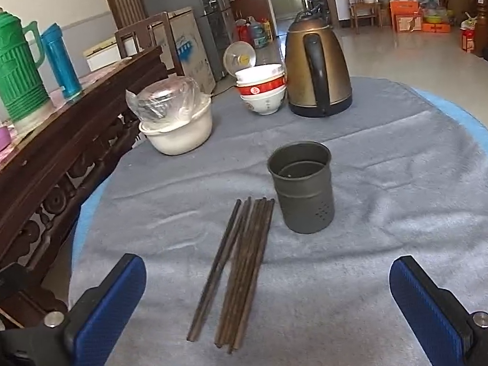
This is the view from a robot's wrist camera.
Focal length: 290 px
gripper opening for the cup near (298, 166)	2.7 in
the cup near (298, 166) long side	4.8 in
the cup near (298, 166) vs the brass kettle near (314, 61) nearer camera	the cup
